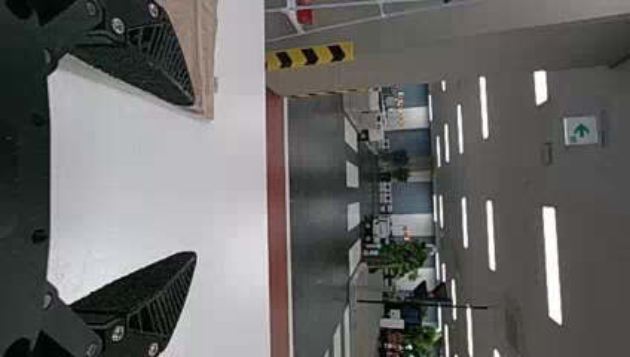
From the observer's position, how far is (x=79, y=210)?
27.0 centimetres

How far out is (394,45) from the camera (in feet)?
6.877

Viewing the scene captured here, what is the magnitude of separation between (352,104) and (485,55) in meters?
4.831

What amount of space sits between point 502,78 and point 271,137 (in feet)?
13.622

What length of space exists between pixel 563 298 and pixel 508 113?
2.677 m

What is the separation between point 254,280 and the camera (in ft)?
1.888

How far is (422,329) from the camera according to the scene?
449.40 inches

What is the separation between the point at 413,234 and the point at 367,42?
31.462ft

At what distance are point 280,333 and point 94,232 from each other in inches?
114.64

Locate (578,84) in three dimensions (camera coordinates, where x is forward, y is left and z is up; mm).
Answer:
(2934, -2377, 855)

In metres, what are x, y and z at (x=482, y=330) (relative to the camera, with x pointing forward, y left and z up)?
(6.624, -3.361, -3.183)

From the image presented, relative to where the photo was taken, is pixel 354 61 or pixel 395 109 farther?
pixel 395 109

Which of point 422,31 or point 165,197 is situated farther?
point 422,31

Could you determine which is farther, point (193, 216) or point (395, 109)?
point (395, 109)

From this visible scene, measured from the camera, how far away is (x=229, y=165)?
0.510m

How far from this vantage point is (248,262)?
0.558 meters

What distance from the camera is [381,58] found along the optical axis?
2.258 meters

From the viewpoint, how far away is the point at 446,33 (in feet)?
6.569

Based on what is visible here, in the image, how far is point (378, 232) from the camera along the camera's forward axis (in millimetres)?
9644

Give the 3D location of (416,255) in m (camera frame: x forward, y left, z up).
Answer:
(9.262, -2.787, -2.240)

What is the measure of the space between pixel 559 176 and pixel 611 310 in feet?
4.387

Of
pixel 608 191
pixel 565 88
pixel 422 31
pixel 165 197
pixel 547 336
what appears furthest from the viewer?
pixel 547 336

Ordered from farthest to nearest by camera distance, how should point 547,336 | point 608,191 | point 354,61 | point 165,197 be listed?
point 547,336 → point 608,191 → point 354,61 → point 165,197
